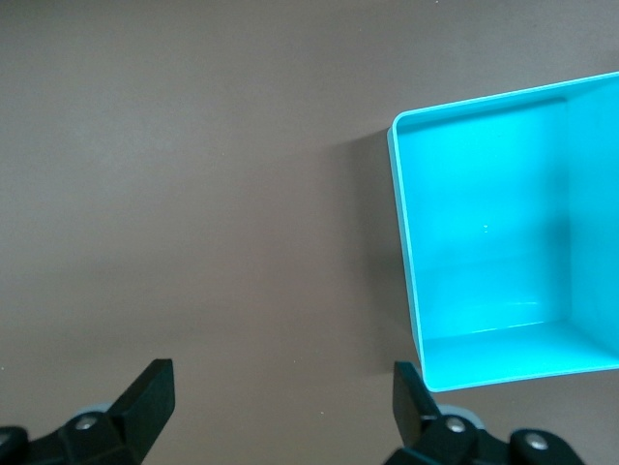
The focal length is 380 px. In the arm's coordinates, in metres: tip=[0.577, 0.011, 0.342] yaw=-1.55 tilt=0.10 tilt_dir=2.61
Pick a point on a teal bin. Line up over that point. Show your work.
Teal bin: pixel (506, 178)
Spot straight below the gripper: (315, 226)
Offset right in the picture ≈ 0.246 m
Offset up in the picture ≈ 0.061 m
Picture right, in the arm's axes = (cos(yaw), sin(yaw)) = (cos(-1.55), sin(-1.55)) = (0.021, -1.000)
Picture up, in the arm's axes = (-sin(yaw), cos(yaw)) = (1.000, 0.021)
Move = offset right × picture right + offset up × picture up = 0.246 × (0.021, -1.000) + 0.061 × (1.000, 0.021) = (0.066, -0.245) m
New position = tip + move = (0.577, 0.011) + (0.066, -0.245) = (0.643, -0.234) m
Length of the move = √(0.066² + (-0.245)²) = 0.254 m
Lined up before moving (within 0.02 m)? 0.254 ≥ 0.02, so no
